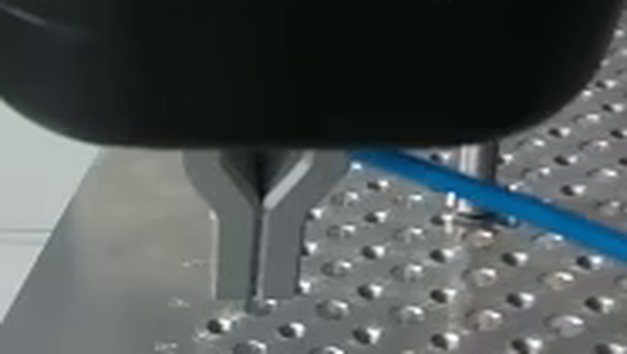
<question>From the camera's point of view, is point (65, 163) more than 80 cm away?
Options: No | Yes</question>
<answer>Yes</answer>
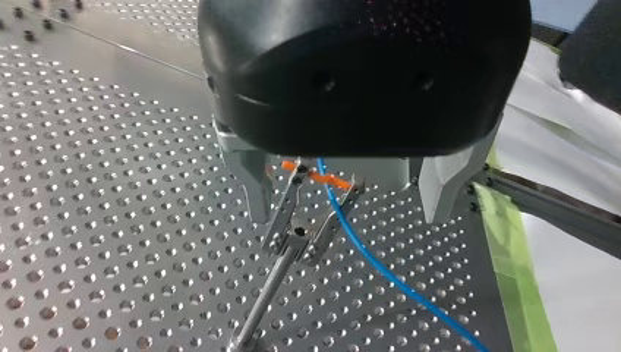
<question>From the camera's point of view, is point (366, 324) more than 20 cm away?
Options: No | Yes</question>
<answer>Yes</answer>
